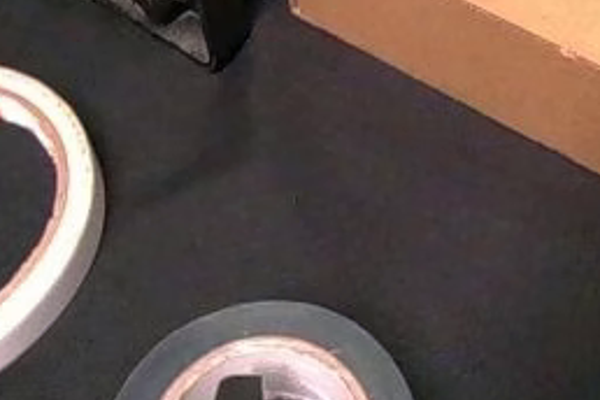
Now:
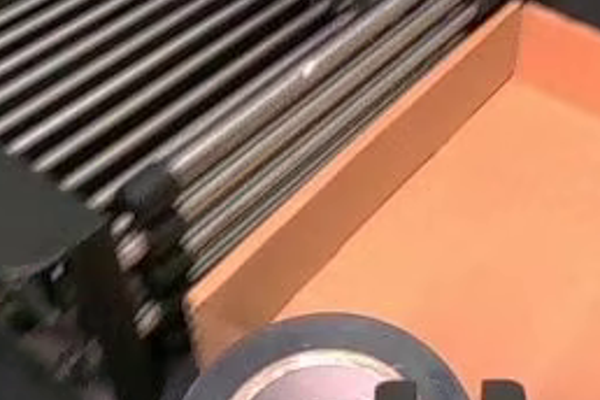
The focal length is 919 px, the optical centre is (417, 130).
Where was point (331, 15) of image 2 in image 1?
out of view
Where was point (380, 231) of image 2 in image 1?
out of view
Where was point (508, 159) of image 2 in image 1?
out of view
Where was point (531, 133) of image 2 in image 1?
out of view
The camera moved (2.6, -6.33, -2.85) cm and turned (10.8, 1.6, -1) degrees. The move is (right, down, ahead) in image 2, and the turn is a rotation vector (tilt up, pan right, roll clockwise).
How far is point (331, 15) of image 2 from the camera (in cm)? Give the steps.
Match in image 1: out of view, so can't triangulate
Depth by eye ≈ 43.9 cm
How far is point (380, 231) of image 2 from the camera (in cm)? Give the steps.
Match in image 1: out of view, so can't triangulate
Depth by eye ≈ 34.6 cm
